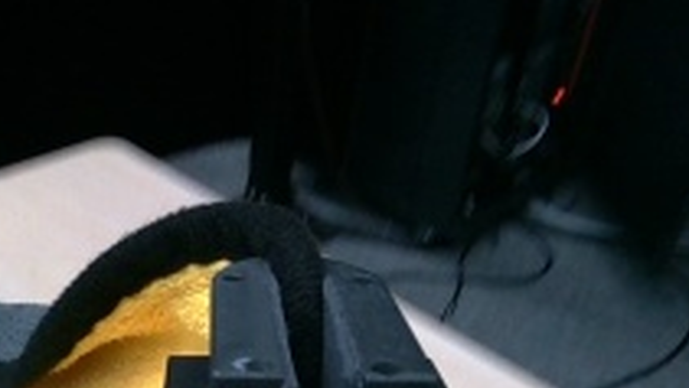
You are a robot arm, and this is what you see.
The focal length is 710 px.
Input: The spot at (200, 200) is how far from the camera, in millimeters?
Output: Around 648 millimeters.
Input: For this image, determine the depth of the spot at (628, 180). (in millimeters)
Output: About 1853 millimeters from the camera.
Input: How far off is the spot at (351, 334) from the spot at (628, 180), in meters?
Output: I get 1.895 meters.
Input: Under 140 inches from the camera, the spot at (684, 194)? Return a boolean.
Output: true
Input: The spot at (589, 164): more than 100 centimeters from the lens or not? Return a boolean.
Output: true
